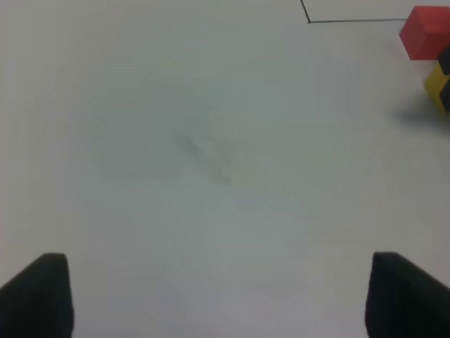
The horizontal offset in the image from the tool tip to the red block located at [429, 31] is one hundred ninety-three millimetres right.
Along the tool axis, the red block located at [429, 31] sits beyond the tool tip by three hundred thirty-five millimetres.
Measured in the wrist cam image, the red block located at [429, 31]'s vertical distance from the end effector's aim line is six millimetres up.
